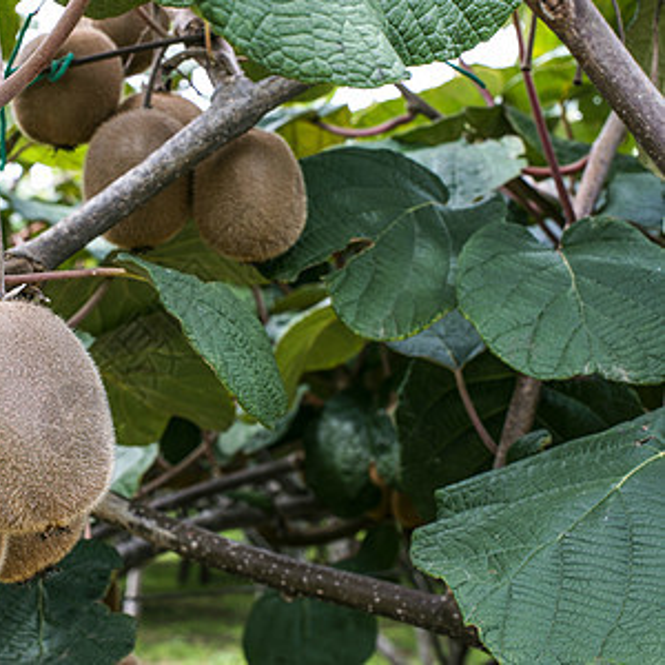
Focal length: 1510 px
To grasp the brown branch seen at 291,570, the gripper must open about 12 millimetres.
